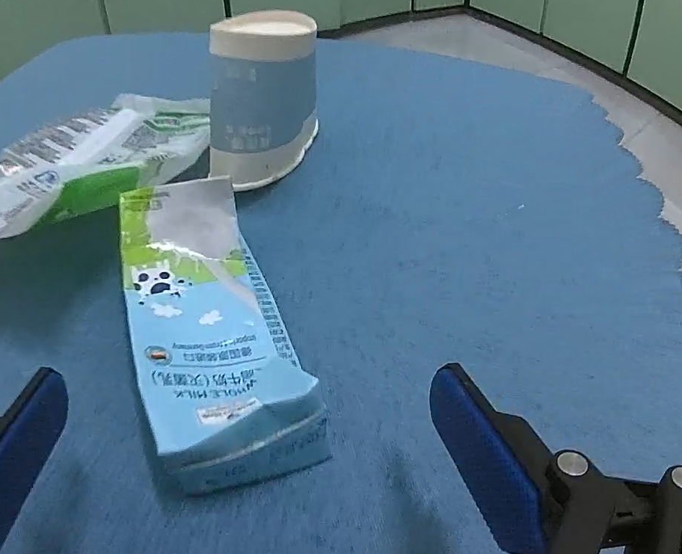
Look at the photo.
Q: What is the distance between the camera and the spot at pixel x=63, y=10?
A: 102.9 cm
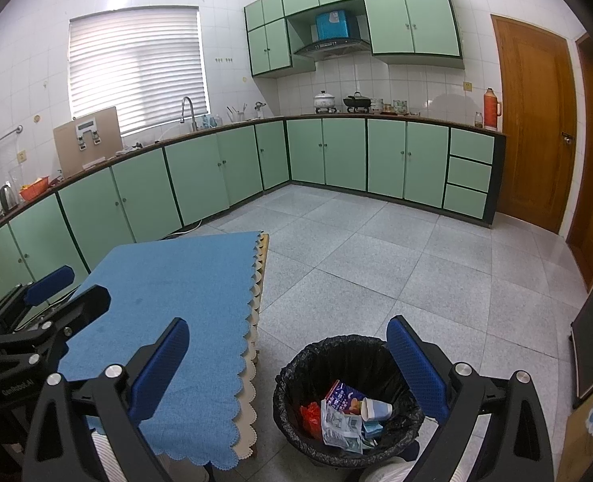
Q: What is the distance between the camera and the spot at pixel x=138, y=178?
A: 148.0 cm
